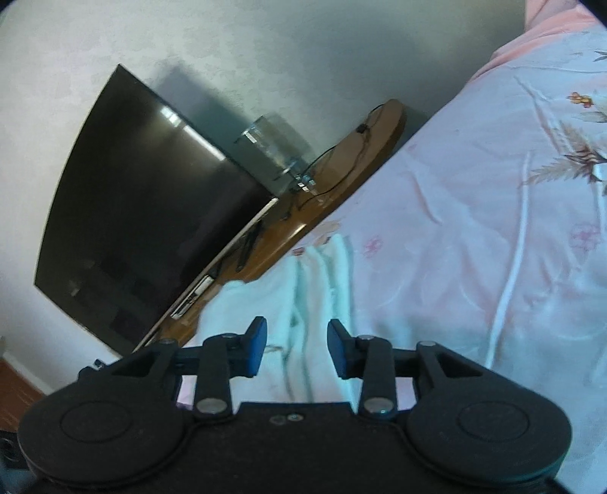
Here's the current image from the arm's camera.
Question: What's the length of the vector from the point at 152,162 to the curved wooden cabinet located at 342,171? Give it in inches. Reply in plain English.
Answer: 22 in or so.

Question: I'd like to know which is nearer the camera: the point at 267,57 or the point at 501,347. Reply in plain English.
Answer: The point at 501,347 is closer to the camera.

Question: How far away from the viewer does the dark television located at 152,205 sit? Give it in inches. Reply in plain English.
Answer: It's about 32 in away.

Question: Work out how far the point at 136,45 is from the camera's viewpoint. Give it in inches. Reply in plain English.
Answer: It's about 28 in away.

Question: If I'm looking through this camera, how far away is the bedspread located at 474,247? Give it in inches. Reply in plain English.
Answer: Somewhere near 7 in.

